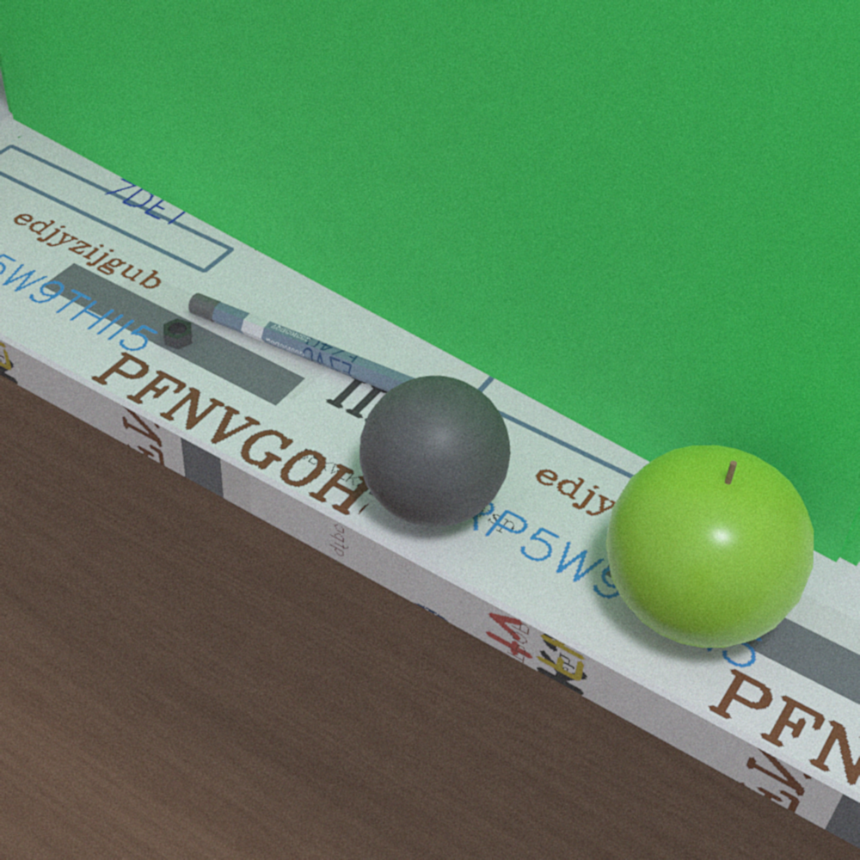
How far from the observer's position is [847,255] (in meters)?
0.481

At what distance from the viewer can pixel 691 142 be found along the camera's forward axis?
0.495 meters

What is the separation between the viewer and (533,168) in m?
0.548

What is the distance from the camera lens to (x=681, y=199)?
512 millimetres

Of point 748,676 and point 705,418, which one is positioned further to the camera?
point 705,418

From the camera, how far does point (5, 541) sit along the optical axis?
1.391m

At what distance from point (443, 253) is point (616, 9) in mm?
156

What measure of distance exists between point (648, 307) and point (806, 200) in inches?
3.57

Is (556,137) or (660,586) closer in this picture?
(660,586)

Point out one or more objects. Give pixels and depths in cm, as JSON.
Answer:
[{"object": "ball", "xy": [434, 451], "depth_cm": 52.8}]

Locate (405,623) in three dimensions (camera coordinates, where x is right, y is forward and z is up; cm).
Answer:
(-2.4, 134.4, -19.0)

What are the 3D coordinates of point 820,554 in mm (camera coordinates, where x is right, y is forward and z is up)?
(162, 571, -52)

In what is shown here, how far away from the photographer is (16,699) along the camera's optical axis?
4.141ft

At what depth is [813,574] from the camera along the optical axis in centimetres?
56.3

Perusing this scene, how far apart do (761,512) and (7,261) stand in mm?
393

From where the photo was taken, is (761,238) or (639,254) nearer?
(761,238)

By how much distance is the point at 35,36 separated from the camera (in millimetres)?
707

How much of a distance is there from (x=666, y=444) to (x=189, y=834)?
744 millimetres
